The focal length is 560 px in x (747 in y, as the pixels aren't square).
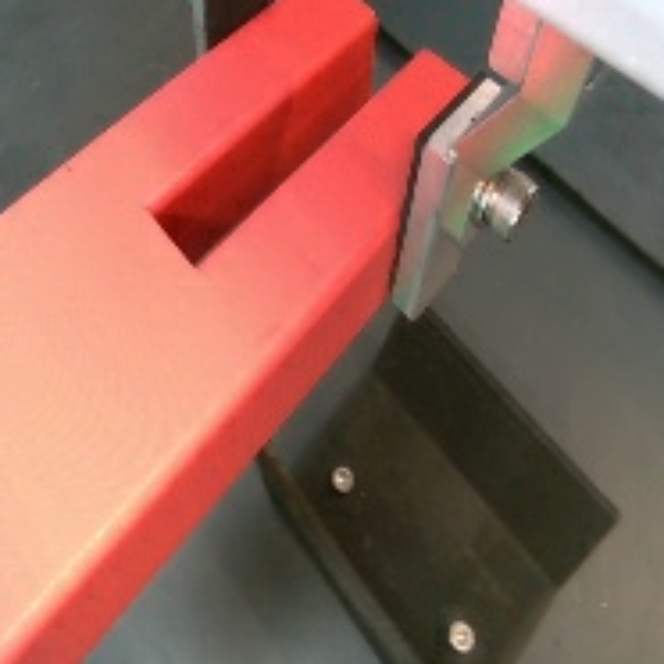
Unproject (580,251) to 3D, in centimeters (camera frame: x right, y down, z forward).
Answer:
(14.7, -3.6, 34.3)

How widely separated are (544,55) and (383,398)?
21.5cm

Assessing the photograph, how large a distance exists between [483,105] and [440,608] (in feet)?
0.674

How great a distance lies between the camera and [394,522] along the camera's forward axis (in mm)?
285

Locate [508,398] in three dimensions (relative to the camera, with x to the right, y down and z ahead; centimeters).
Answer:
(8.3, 2.3, 27.5)

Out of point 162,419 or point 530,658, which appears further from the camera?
point 530,658

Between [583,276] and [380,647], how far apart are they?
0.660 feet

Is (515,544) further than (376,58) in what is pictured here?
No

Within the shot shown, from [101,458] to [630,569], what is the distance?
271mm

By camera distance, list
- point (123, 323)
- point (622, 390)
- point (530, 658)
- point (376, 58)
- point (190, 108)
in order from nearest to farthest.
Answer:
point (123, 323)
point (190, 108)
point (530, 658)
point (622, 390)
point (376, 58)

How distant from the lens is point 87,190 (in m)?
0.122

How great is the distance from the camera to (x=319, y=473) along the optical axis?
29.3 cm

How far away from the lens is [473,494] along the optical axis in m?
0.290

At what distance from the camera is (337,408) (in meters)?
0.310

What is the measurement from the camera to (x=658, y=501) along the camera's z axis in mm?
296

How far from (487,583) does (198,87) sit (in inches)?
8.70

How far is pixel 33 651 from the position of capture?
89 millimetres

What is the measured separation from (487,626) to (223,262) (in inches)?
8.30

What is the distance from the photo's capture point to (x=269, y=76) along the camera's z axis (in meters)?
0.145

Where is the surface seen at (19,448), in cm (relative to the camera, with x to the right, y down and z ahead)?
(-5.6, 1.6, 9.7)

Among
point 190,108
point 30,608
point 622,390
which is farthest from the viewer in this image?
point 622,390

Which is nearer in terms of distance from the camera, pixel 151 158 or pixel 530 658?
pixel 151 158

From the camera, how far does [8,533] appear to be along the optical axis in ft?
0.297
